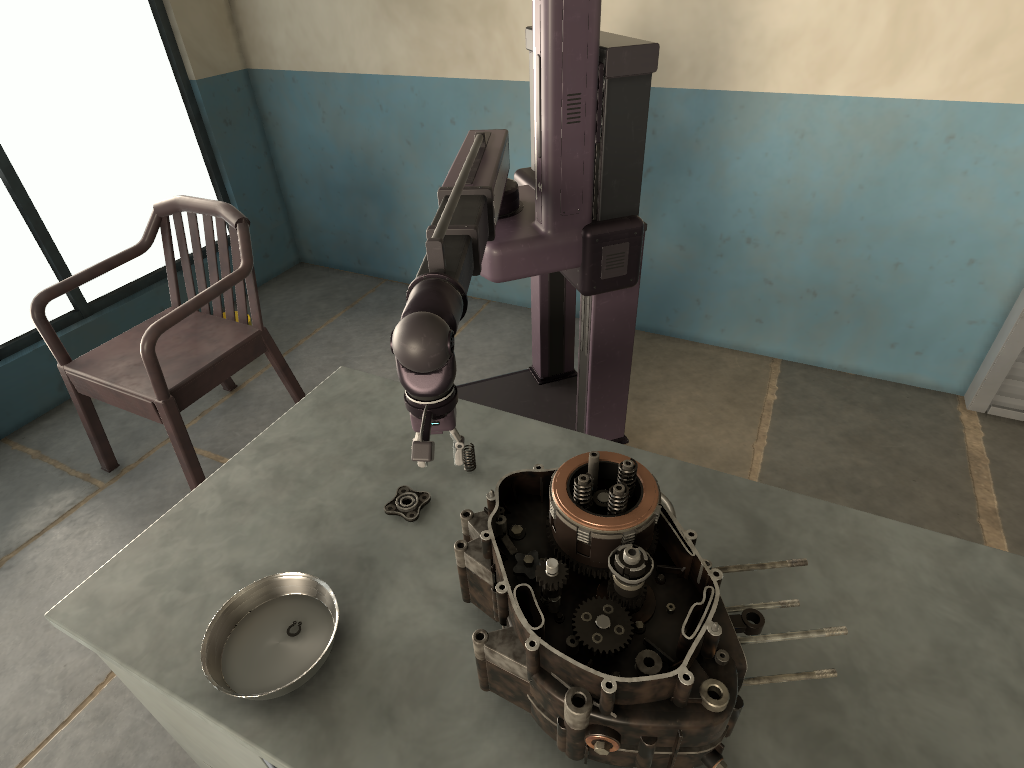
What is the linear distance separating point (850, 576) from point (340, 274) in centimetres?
297.3

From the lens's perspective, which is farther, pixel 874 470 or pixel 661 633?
pixel 874 470

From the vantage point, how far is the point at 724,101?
6.517 ft

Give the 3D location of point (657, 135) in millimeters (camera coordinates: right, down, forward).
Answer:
(536, -916, 2142)

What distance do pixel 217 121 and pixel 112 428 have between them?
1479mm

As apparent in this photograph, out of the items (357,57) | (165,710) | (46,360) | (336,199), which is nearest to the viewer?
(165,710)

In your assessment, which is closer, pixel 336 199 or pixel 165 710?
pixel 165 710

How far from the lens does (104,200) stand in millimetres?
2415

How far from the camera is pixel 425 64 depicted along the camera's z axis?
237.7cm

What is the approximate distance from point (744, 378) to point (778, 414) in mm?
232

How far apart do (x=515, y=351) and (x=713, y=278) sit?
0.87m

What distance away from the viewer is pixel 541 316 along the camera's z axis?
1759mm

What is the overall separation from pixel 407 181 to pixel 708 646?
2.60 metres

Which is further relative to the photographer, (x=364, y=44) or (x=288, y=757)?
(x=364, y=44)

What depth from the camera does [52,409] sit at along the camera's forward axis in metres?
2.34

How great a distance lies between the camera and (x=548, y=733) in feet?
1.89

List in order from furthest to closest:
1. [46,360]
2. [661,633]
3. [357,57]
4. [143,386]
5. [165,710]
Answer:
[357,57] > [46,360] > [143,386] > [165,710] > [661,633]

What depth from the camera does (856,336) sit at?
223.6 cm

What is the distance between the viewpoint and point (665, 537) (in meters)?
0.63

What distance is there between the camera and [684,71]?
1.99 m

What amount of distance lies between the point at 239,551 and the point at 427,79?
2.20 metres

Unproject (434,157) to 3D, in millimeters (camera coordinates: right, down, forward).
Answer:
(-347, -1015, 2603)

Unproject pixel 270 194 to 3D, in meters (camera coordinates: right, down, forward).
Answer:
(-1.277, -1.002, 3.071)
